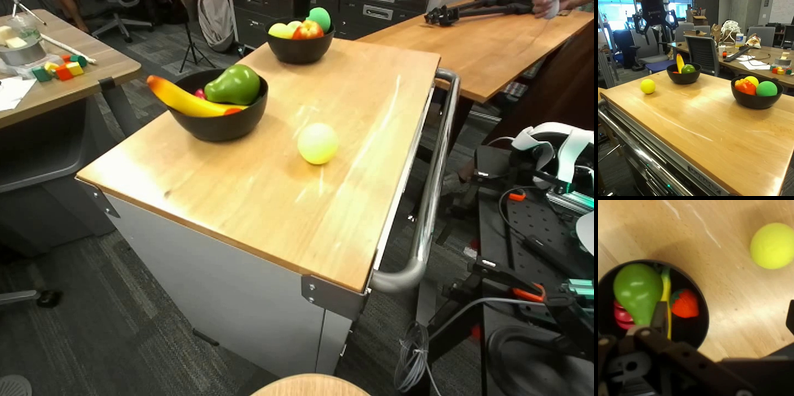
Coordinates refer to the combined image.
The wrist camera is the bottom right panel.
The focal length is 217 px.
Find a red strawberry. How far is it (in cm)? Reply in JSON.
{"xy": [685, 303], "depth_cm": 32.2}
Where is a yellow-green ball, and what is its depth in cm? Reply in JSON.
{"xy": [774, 246], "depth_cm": 27.0}
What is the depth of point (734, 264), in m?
0.340
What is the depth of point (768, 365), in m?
0.092
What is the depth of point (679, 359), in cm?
8.6
